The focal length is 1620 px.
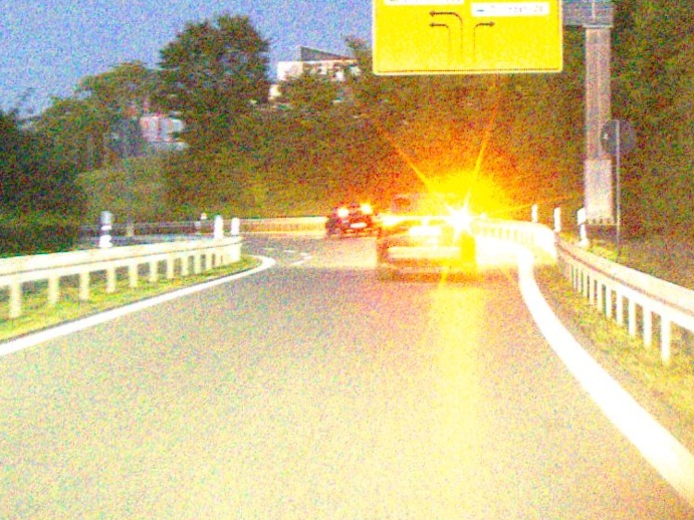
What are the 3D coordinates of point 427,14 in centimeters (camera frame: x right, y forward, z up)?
(258, 5229, 758)

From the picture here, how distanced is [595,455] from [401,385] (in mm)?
3542

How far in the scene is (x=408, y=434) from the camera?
10295 mm

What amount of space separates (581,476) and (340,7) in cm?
4436

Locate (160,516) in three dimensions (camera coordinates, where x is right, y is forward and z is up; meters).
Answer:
(-0.87, 7.52, -1.13)

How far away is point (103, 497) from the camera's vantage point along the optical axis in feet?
26.4

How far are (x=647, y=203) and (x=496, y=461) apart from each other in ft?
145

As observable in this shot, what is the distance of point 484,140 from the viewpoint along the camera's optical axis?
7590 centimetres

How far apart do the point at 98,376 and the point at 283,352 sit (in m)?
2.58

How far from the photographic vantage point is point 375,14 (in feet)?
172

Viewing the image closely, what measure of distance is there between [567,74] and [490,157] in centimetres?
1190

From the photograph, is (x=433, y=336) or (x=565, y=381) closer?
(x=565, y=381)

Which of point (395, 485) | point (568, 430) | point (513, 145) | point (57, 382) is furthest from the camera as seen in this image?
point (513, 145)

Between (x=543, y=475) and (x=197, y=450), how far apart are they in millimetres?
2139

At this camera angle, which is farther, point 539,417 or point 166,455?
point 539,417

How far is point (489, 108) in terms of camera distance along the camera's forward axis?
255 feet

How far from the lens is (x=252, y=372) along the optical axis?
1383cm

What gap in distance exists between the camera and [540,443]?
1004cm

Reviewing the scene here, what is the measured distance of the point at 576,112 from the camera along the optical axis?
6512 centimetres

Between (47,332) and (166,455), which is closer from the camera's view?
(166,455)

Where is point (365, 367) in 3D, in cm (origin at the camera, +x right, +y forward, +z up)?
(15, 1412, -89)

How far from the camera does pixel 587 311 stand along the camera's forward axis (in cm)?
2120

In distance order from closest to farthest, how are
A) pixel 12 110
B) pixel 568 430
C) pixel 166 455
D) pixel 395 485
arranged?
pixel 395 485 → pixel 166 455 → pixel 568 430 → pixel 12 110
